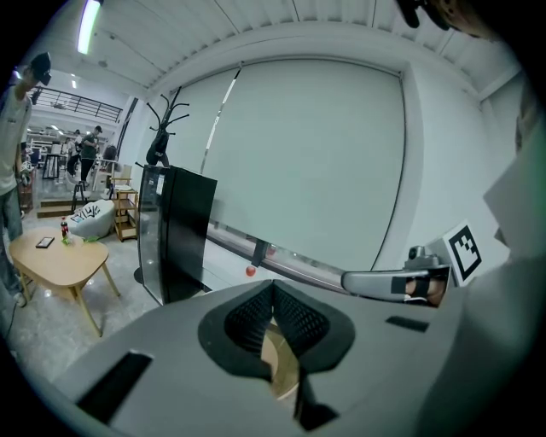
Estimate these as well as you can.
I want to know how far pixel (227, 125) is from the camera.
Around 109.0 centimetres.

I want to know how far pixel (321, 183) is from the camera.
Around 86.6 centimetres.

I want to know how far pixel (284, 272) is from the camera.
Around 109.7 centimetres.

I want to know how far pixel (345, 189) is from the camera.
Around 81.6 centimetres.

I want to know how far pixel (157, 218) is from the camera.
Around 59.4 centimetres.

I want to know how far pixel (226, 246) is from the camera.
Around 128.4 centimetres.

